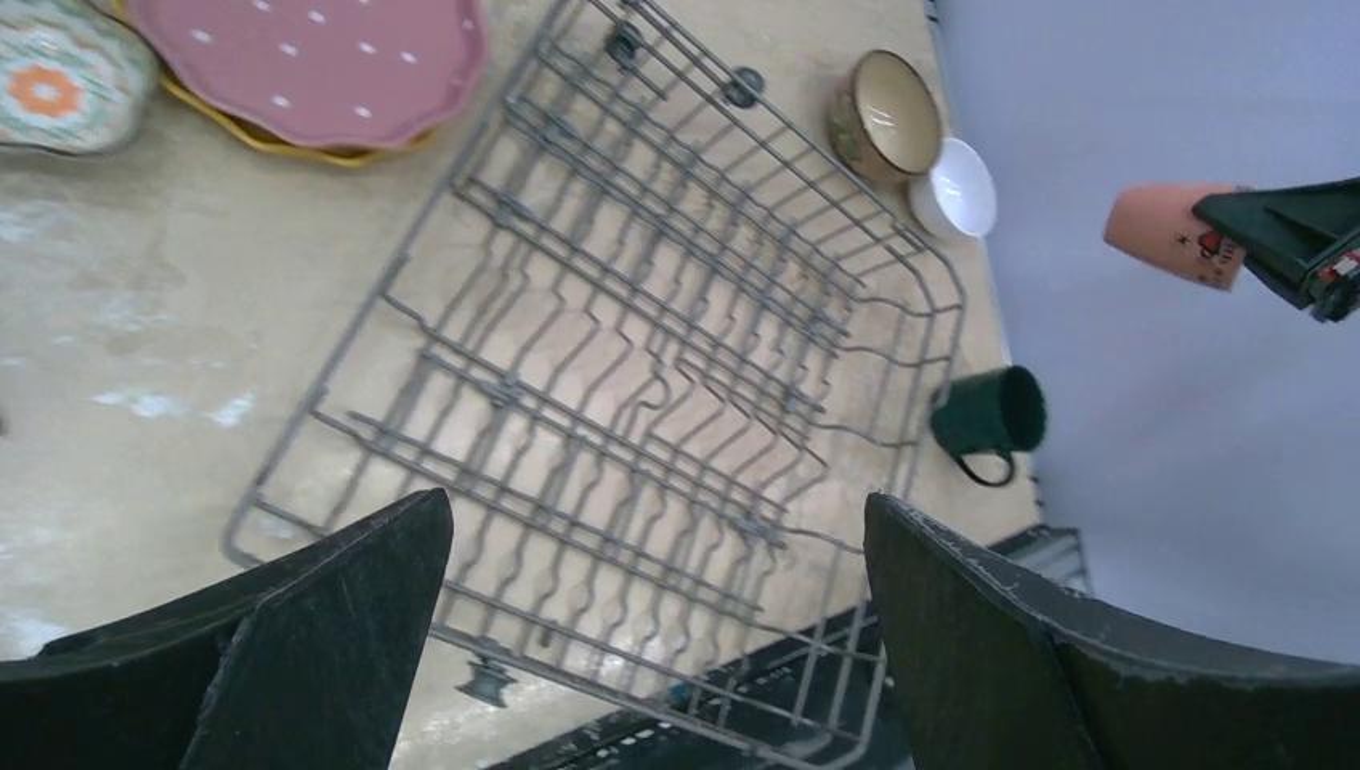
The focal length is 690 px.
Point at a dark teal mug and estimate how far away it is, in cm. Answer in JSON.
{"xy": [988, 417], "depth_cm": 67.4}
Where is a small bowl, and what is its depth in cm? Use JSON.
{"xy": [886, 124], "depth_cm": 68.4}
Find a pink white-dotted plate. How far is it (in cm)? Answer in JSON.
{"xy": [347, 72], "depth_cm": 42.9}
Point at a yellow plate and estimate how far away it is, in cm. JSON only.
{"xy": [342, 156], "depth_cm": 43.5}
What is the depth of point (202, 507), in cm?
38.0
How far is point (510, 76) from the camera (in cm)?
52.4
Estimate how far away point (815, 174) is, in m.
0.699
